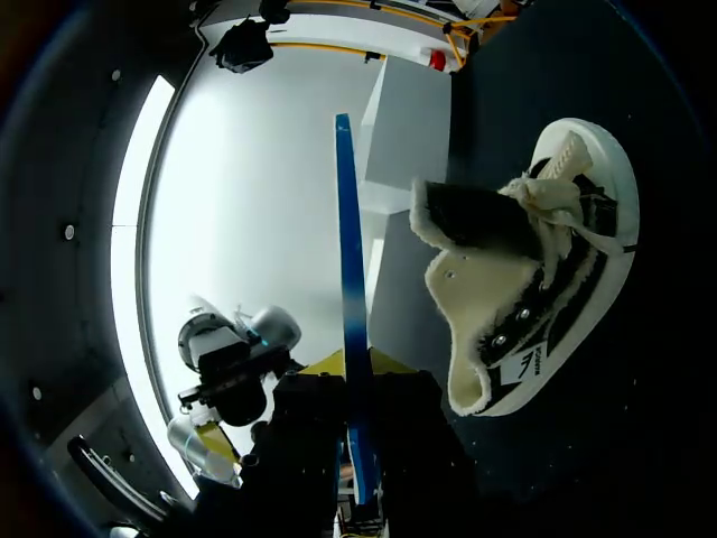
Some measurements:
Question: Estimate how far from the lens the point at (462, 380) is. Tell me briefly.
Answer: The point at (462, 380) is at a depth of 186 mm.

Question: How far into the scene is the point at (364, 121), counting from the camera? Use a full sentence.
Answer: From the lens, the point at (364, 121) is about 665 mm away.

Question: The point at (448, 298) and the point at (307, 244): distance? Use a full sentence.
Answer: distance from the point at (448, 298) to the point at (307, 244) is roughly 1382 mm

Question: Which of these two is further from the camera: the point at (449, 318), the point at (195, 168)? Use a full sentence.
Answer: For the point at (449, 318) versus the point at (195, 168), the deeper object is the point at (195, 168).

